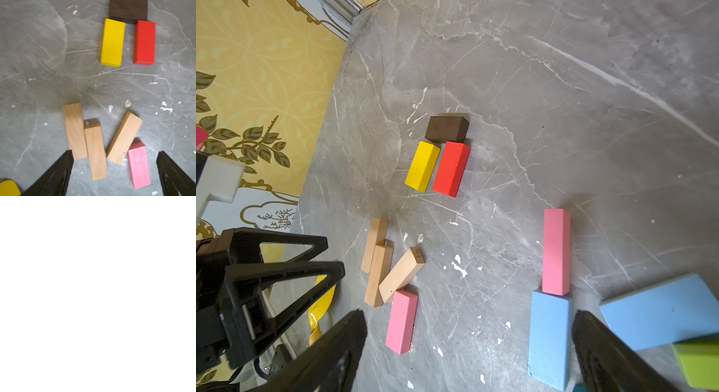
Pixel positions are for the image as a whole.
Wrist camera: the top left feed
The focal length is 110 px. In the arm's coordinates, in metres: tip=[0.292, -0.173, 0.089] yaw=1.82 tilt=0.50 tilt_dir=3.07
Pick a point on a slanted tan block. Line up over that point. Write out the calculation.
Slanted tan block: at (123, 138)
Spot straight below the gripper: (104, 128)
Error right in the picture ≈ 0.030 m
Error up in the picture ≈ -0.012 m
Picture right, in the arm's axes = (cos(yaw), sin(yaw)) = (cos(1.82), sin(1.82)) = (-0.247, 0.969)
Picture up, in the arm's axes = (-sin(yaw), cos(yaw)) = (-0.969, -0.247)
Move = error right * picture right + error up * picture up = 0.030 * (-0.247, 0.969) + (-0.012) * (-0.969, -0.247) = (0.004, 0.032) m
Goal = tip + move = (0.292, -0.173) + (0.004, 0.032) = (0.296, -0.141) m
Distance to move = sqrt(0.004^2 + 0.032^2) = 0.032 m
Lined up before moving (within 0.02 m)? 0.032 >= 0.02, so no
